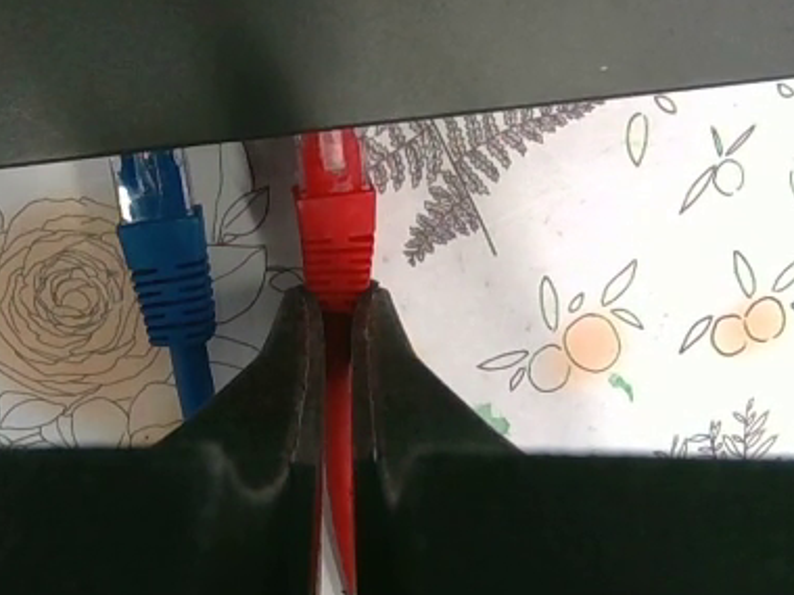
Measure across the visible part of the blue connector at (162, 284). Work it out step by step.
Real size ~ 1.2 cm
Edge pixels: (135, 288), (209, 278)
Apparent size = sqrt((209 - 135)**2 + (288 - 278)**2) = 75 px
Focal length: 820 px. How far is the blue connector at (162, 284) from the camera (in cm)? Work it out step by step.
Depth = focal length * real size / apparent size = 820 * 1.2 / 75 = 13.1 cm
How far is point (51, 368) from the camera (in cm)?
15.0
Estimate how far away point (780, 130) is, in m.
0.16
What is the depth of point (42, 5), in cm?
11.2
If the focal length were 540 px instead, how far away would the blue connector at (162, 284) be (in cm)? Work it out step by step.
Depth = focal length * real size / apparent size = 540 * 1.2 / 75 = 8.6 cm
